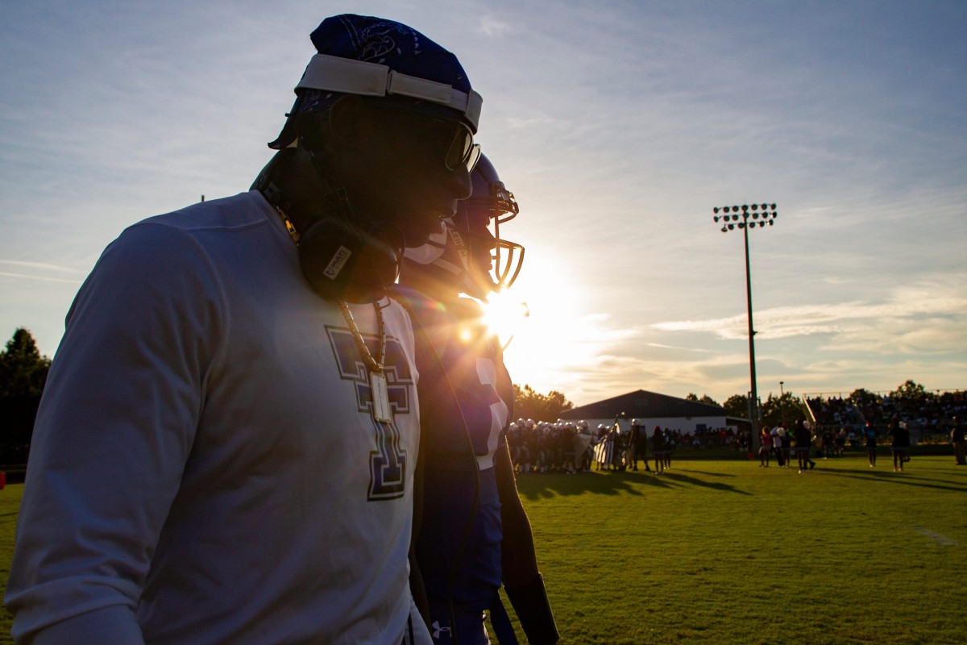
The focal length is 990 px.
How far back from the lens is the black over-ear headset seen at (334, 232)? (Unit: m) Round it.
1.00 meters.
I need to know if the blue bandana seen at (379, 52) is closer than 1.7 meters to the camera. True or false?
True.
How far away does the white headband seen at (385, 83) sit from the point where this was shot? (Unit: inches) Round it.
43 inches.
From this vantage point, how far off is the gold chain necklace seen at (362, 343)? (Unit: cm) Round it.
104 centimeters.
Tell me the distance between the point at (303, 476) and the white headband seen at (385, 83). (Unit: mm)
449 millimeters.
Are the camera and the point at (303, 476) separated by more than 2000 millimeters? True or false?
False.
